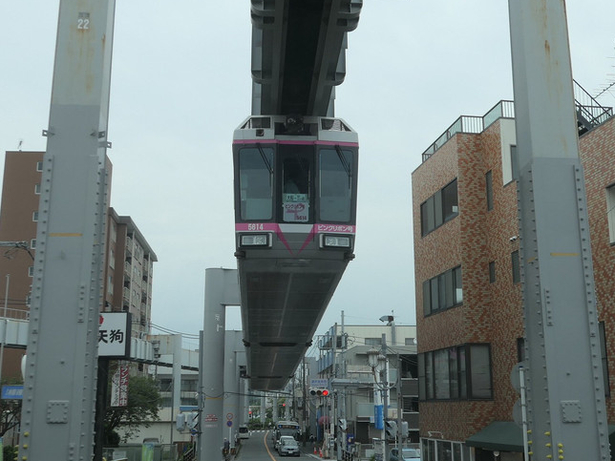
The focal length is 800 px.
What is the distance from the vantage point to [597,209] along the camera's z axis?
21.4 meters

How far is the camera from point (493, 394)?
2534cm

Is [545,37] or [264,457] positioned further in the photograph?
[264,457]

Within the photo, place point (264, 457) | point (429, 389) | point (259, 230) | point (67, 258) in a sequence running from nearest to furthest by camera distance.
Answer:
point (67, 258) < point (259, 230) < point (429, 389) < point (264, 457)

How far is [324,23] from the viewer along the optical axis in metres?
10.5

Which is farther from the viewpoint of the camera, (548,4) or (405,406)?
(405,406)

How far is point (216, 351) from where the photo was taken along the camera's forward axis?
37712mm

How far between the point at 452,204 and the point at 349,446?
36.2 m

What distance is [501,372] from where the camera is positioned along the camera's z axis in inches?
983

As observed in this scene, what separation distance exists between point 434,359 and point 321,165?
15.5 meters

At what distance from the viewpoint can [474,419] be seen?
2539 cm

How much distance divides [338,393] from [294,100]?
57.4 metres

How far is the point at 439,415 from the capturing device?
28.8 m

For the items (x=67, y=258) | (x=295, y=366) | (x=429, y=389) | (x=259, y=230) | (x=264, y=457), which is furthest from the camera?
(x=264, y=457)

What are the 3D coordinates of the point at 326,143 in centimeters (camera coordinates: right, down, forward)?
(38, -178, 1625)

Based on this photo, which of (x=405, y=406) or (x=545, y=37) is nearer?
(x=545, y=37)

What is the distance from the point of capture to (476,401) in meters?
25.5

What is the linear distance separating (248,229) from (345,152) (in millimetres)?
2554

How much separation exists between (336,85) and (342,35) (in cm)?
244

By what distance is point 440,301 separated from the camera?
29246 millimetres

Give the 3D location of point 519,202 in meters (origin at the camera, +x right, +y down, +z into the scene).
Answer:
(3.22, -0.43, 12.15)

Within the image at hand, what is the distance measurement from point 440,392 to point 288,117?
53.3 ft

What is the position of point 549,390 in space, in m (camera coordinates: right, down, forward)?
(3.31, 2.19, 10.99)
